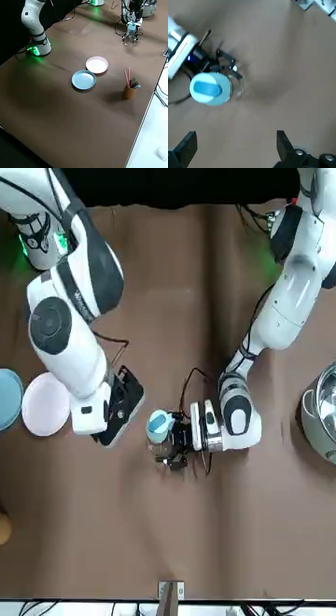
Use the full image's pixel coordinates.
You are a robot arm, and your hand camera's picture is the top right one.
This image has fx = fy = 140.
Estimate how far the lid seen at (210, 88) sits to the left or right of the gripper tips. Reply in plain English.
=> My estimate is 5.1 cm to the left.
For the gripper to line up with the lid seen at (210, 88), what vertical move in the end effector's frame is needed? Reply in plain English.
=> Moving 4.0 cm up aligns it.
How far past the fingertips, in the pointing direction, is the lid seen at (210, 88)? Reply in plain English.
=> Around 8.1 cm to go.
